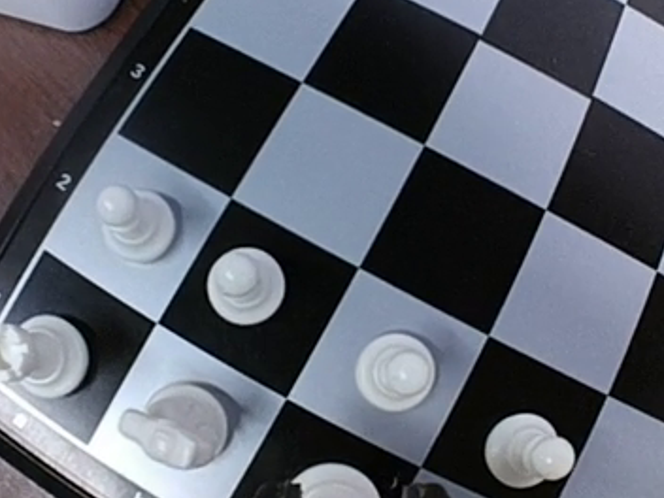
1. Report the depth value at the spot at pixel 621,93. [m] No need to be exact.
0.15 m
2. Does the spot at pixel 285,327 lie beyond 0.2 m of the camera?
No
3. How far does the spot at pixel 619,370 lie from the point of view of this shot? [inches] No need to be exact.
5 in
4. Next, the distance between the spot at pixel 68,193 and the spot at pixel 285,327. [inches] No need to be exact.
2 in
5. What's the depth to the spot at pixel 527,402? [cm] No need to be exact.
13 cm
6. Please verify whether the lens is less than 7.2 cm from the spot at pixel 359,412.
No
